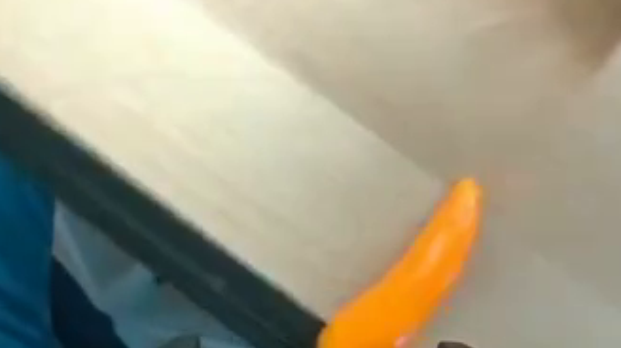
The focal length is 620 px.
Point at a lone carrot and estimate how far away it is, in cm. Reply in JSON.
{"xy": [402, 284], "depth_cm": 12.6}
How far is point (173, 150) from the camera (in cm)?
13.8
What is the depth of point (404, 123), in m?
0.12
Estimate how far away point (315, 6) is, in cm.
11.3
